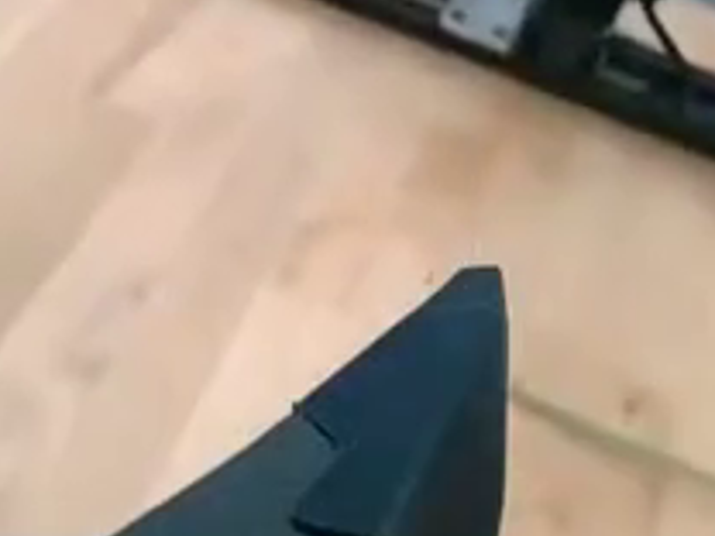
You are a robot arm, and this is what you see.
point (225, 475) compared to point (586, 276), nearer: Point (225, 475).
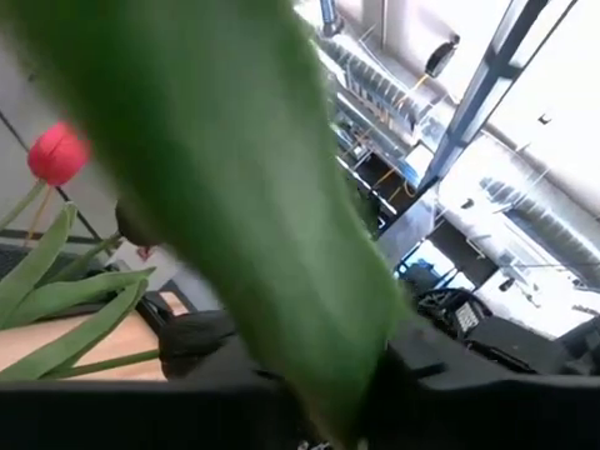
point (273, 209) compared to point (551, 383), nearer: Point (551, 383).
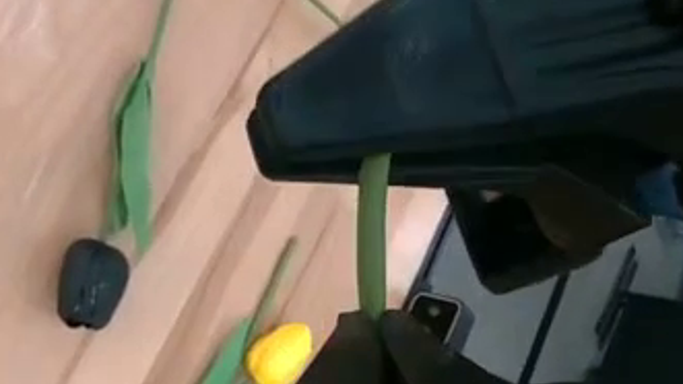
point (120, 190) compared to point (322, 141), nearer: Point (322, 141).
